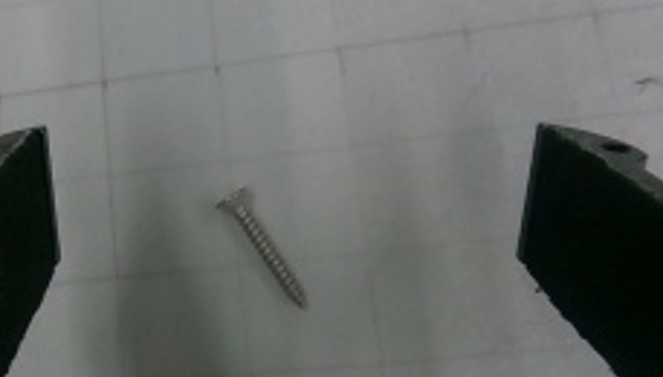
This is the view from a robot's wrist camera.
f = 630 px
how far away is the point at (473, 126) from the point at (525, 166)
In mm, please. Tell me briefly.
Roughly 12 mm in a straight line.
Say the depth of the point at (340, 352). In mm, please. Tell me briefly.
118 mm or so.
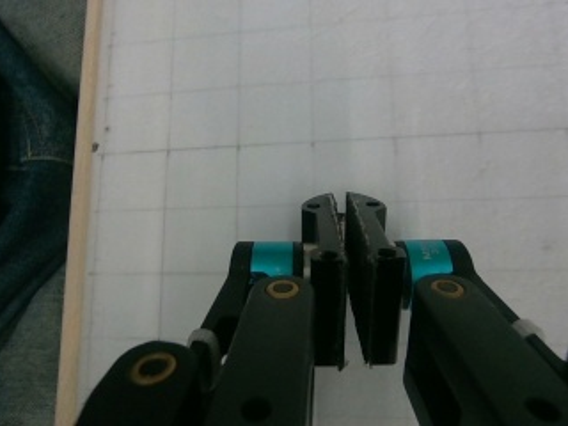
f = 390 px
how far away is the point at (496, 318) from the point at (103, 153)
In mm, please. Tell me briefly.
Roughly 122 mm in a straight line.
Say the depth of the point at (103, 153). In mm, please. Tell me briefly.
130 mm or so.
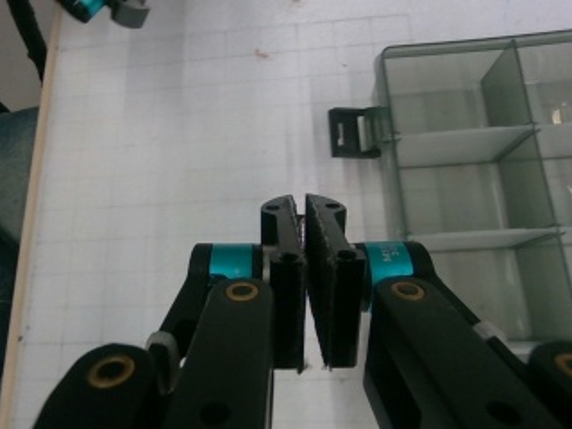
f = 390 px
how far away is the point at (433, 290) from the point at (11, 290)
In mm, please. Tell me briefly.
Roughly 341 mm in a straight line.
Say the depth of the point at (252, 158). In mm, please. Tell me briefly.
232 mm or so.
